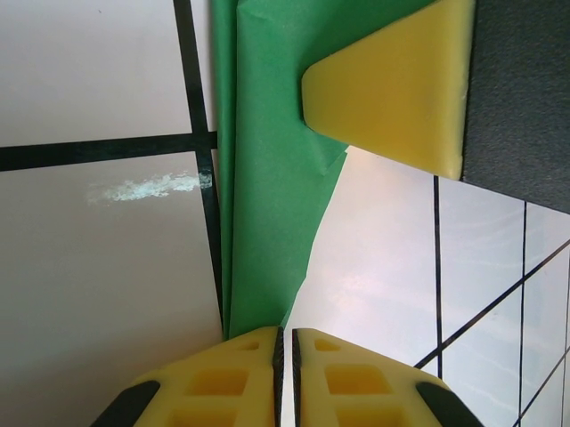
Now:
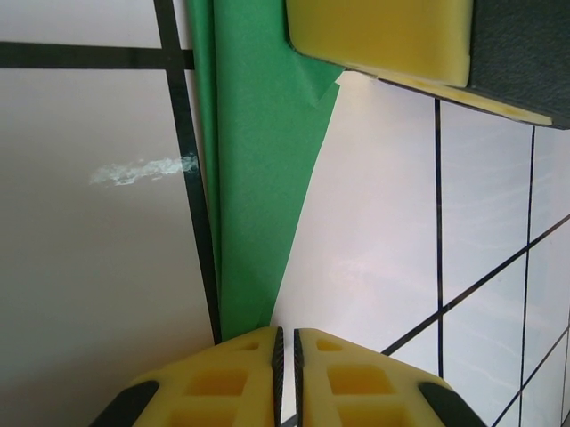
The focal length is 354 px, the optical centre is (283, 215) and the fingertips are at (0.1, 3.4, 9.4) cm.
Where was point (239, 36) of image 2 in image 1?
[257, 117]
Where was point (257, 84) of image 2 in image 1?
[275, 158]
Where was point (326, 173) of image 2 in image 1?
[332, 223]
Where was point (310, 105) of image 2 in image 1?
[320, 174]
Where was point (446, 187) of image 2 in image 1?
[444, 222]
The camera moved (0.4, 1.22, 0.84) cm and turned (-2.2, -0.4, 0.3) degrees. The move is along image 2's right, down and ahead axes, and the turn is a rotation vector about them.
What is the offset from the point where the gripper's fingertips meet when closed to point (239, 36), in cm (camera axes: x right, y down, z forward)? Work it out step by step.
In image 1: (257, 117)
Lens distortion: small
With the camera's turn undone = (257, 117) rotated by (2.2, 0.4, -0.3) degrees = (259, 102)
Parallax in y = 102 - 36 = 66 px
Pixels from centre = 102 - 215 = -113 px
Depth = (focal length · move down - pixels from centre · move ahead) / parallax = (354 · 1.22 - (-113) · 0.84) / 66 = (431.88 - (-94.92)) / 66 = 526.8 / 66 = 8.0 cm
Right of the camera = (x - centre x) · depth / focal length = (239 - 283) · 8.0 / 354 = -1.0 cm
Down from the camera = (y - centre y) · depth / focal length = (36 - 215) · 8.0 / 354 = -4.0 cm
Offset = (right, down, depth) - fingertips = (-1.0, -4.0, 8.0) - (0.1, 3.4, 9.4) = (-1.1, -7.4, -1.4) cm
Would the fingertips close on that exact spot? no
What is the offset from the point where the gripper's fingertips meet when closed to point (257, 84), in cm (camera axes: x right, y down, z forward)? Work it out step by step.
In image 1: (275, 158)
Lens distortion: small
With the camera's turn undone = (275, 158) rotated by (2.2, 0.4, -0.3) degrees = (277, 144)
Parallax in y = 144 - 84 = 60 px
Pixels from centre = 144 - 215 = -71 px
Depth = (focal length · move down - pixels from centre · move ahead) / parallax = (354 · 1.22 - (-71) · 0.84) / 60 = (431.88 - (-59.64)) / 60 = 491.52 / 60 = 8.2 cm
Right of the camera = (x - centre x) · depth / focal length = (257 - 283) · 8.2 / 354 = -0.6 cm
Down from the camera = (y - centre y) · depth / focal length = (84 - 215) · 8.2 / 354 = -3.0 cm
Offset = (right, down, depth) - fingertips = (-0.6, -3.0, 8.2) - (0.1, 3.4, 9.4) = (-0.7, -6.4, -1.2) cm
Would the fingertips close on that exact spot? no
